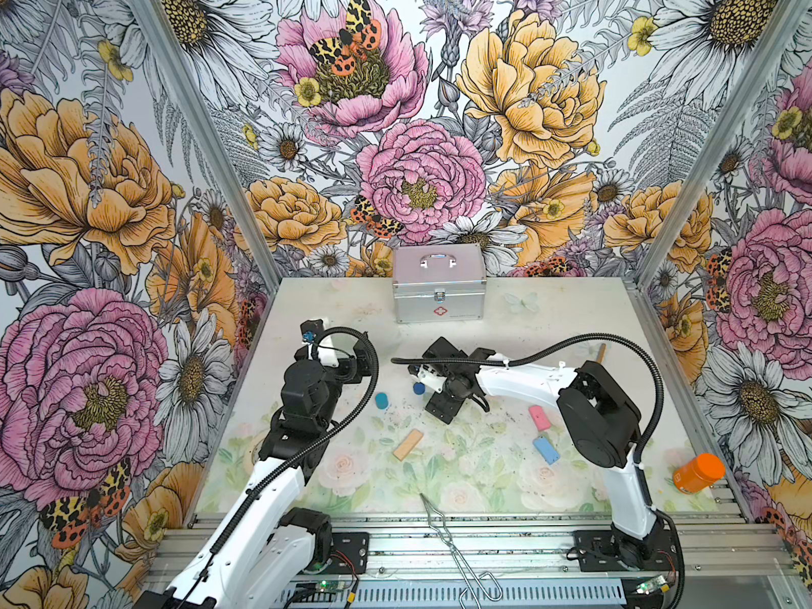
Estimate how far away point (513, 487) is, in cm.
84.3
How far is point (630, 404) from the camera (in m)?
0.561
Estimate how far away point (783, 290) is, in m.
0.769
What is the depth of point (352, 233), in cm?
113.0
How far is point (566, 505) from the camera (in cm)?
81.6
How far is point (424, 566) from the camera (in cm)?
74.7
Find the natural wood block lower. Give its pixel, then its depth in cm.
(405, 447), 87.6 cm
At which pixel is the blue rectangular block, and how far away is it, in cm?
(551, 458), 85.6 cm
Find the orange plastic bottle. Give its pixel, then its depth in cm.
(700, 473), 76.7 cm
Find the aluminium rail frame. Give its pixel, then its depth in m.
(713, 549), 0.784 m
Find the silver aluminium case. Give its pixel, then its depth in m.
(436, 284), 1.035 m
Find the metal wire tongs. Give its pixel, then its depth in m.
(485, 581), 0.725 m
